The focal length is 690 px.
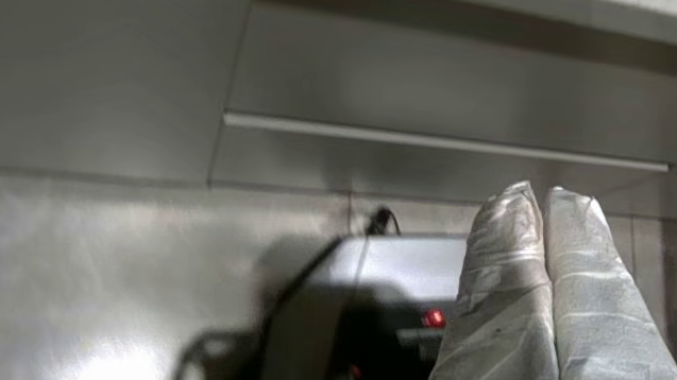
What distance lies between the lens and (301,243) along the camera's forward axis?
3.935 ft

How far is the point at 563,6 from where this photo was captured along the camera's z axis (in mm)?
442

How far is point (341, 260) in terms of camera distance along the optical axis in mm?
959

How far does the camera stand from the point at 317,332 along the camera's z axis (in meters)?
0.936
